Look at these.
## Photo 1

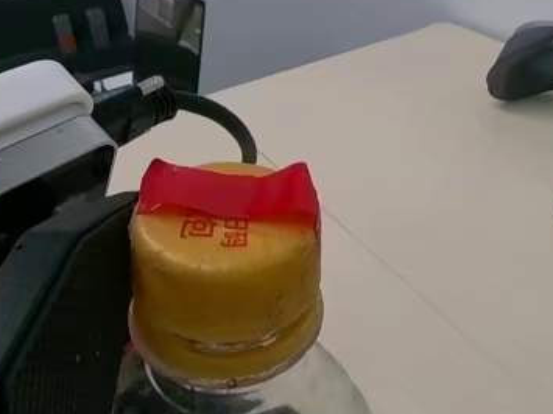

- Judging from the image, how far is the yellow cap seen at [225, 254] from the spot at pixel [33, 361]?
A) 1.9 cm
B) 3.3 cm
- B
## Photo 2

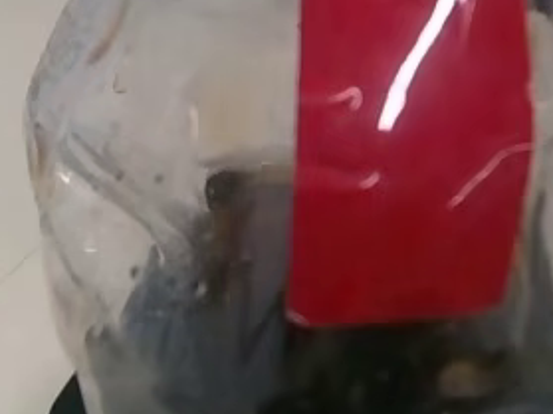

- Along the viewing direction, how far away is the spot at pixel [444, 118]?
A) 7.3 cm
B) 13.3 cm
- A
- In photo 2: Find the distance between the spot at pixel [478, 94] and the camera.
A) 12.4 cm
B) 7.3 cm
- B
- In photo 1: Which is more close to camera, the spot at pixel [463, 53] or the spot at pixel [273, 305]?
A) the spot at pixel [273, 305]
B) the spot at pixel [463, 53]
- A
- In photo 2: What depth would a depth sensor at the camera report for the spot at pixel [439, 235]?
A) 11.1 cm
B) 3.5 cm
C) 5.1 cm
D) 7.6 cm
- D
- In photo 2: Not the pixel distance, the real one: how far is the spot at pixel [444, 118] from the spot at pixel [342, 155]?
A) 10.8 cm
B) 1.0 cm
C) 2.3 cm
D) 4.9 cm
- B
